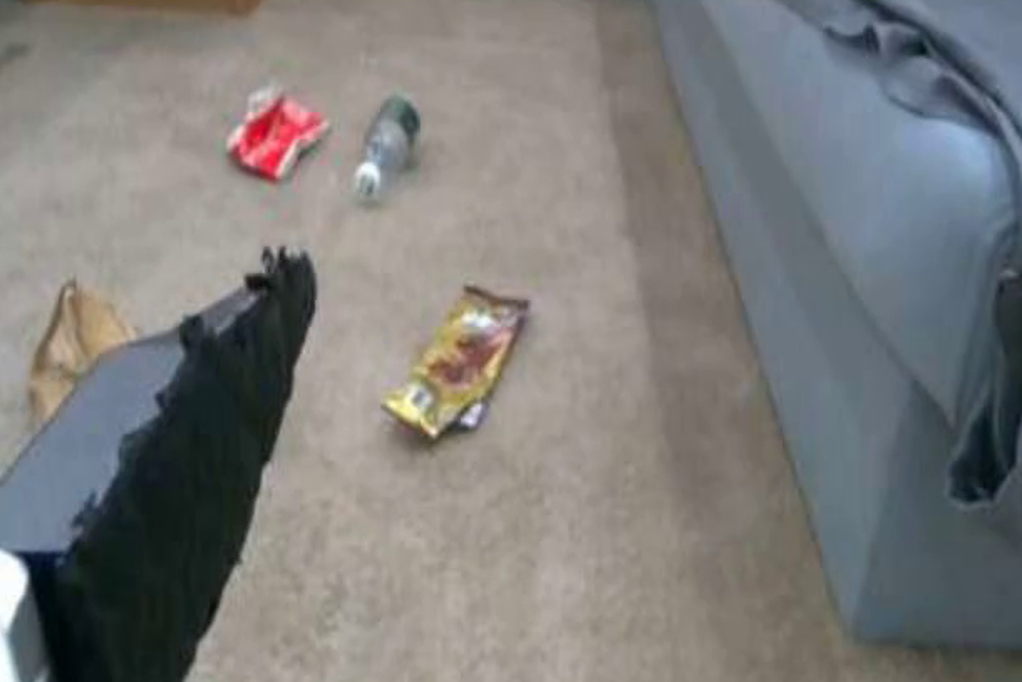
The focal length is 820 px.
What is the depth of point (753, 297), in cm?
87.2
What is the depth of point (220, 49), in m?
1.41
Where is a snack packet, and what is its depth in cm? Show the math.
Location: (449, 384)
Edge pixels: (433, 339), (495, 384)
Size in the image = sqrt((495 - 433)^2 + (384 - 339)^2) = 77 px
True size ≈ 7.8 cm
Depth = focal length * true size / size in the image = 820 * 7.8 / 77 = 83.1 cm
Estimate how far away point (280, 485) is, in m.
0.67
